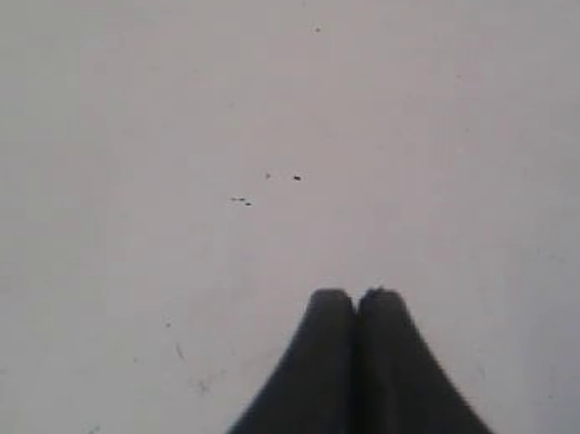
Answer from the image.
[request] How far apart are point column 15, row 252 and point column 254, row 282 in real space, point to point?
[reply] It comes to 9.7 cm.
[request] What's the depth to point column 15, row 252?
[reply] Its depth is about 32.3 cm.
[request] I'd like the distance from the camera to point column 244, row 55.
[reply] 38.5 cm from the camera.
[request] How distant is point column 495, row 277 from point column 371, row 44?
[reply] Close to 14.5 cm.
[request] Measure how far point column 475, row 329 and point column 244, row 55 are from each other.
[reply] I get 18.4 cm.
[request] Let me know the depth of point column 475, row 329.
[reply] Maybe 26.3 cm.
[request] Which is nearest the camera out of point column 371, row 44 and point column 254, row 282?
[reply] It's point column 254, row 282.
